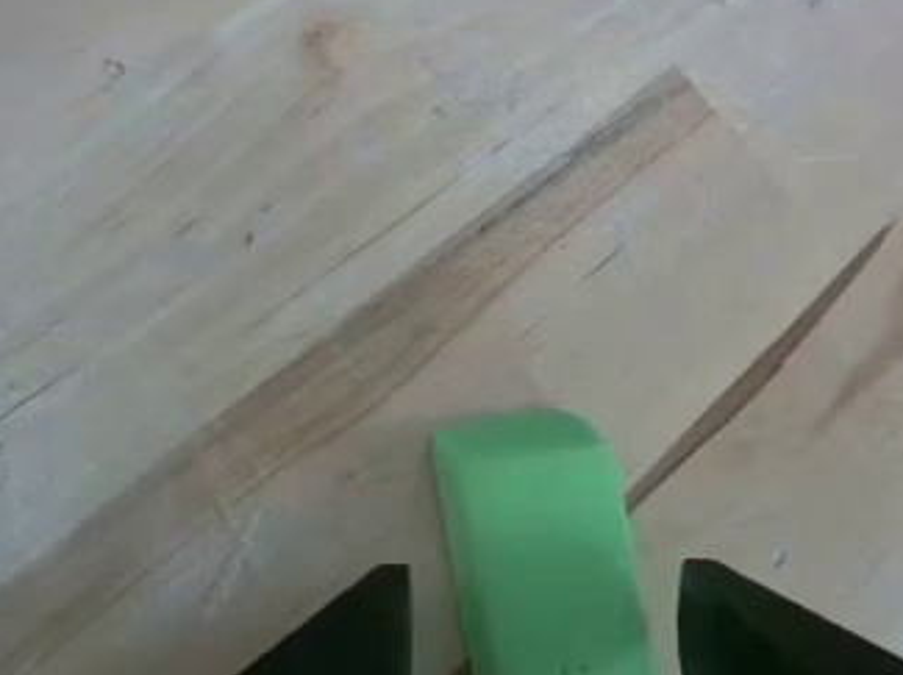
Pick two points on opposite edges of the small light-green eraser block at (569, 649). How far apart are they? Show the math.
Real span ≈ 2.1 cm
Opposite edges: (470, 668), (647, 635)
Span in the image = √((647 - 470)² + (668 - 635)²) = 180 px
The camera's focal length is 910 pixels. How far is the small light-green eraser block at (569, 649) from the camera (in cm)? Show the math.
Distance = focal length · real span / span in the image = 910 · 2.1 / 180 = 10.6 cm
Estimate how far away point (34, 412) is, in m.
0.10
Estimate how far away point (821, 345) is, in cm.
14.0
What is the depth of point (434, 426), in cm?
11.6
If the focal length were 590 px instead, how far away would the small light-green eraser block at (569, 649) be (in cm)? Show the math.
Distance = focal length · real span / span in the image = 590 · 2.1 / 180 = 6.9 cm
